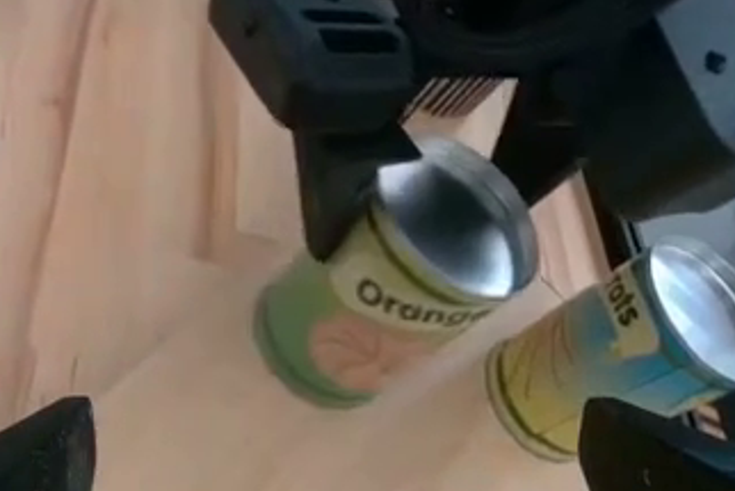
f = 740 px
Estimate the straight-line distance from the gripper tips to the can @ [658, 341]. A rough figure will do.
Distance is 9 inches.

